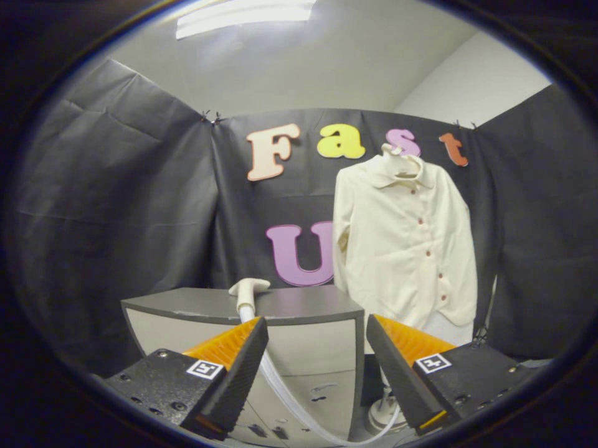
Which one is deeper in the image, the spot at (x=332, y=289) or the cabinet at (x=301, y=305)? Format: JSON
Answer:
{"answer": "spot at (x=332, y=289)"}
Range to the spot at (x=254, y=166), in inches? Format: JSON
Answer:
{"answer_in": 36.0}
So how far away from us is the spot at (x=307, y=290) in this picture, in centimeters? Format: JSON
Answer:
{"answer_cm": 51.5}
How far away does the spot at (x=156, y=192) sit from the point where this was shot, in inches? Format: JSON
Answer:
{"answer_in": 25.0}
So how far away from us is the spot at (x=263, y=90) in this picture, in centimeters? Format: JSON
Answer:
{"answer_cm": 153.6}
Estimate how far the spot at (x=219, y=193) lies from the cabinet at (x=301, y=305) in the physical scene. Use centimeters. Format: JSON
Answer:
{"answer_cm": 70.4}
